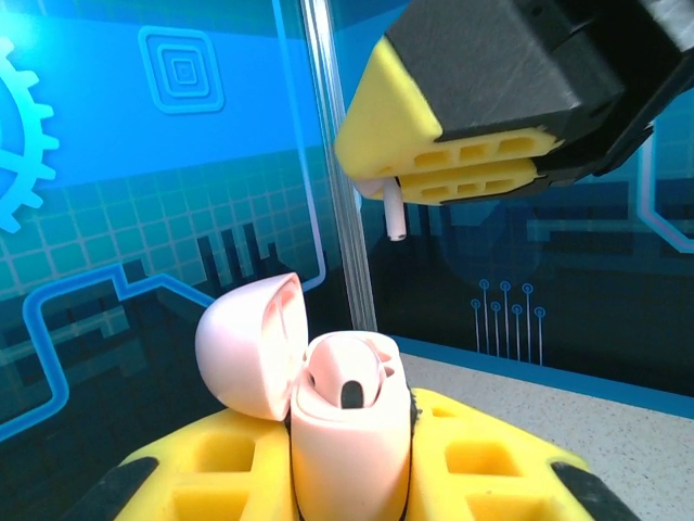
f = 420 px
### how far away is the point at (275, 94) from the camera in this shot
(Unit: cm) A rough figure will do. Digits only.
74

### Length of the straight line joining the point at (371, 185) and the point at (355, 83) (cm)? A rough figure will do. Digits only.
71

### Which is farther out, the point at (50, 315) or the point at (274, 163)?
point at (274, 163)

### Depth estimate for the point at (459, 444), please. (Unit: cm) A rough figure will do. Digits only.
6

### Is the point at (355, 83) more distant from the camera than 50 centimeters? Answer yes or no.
yes

